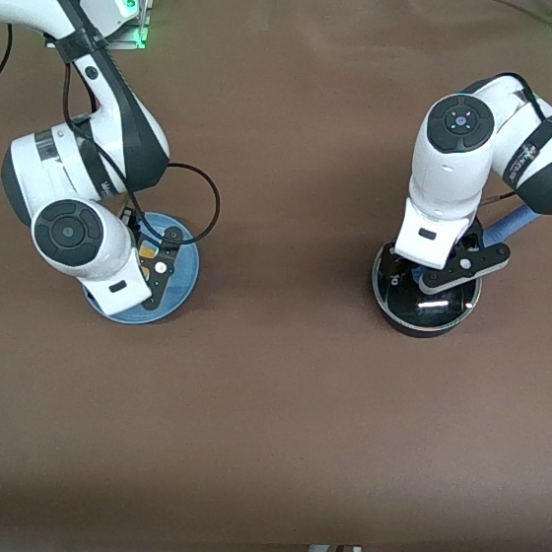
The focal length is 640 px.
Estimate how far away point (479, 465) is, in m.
1.007
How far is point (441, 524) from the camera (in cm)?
97.9
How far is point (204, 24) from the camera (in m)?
1.270
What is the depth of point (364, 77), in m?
1.219
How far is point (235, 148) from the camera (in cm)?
118.7
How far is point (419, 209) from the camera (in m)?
0.759
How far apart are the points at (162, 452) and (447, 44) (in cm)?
90.6
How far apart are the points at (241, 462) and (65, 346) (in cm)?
35.6
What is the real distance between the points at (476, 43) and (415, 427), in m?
0.743
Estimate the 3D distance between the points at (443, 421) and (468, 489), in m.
0.109
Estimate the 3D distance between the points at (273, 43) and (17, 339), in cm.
71.1
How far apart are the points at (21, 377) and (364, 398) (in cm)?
56.0
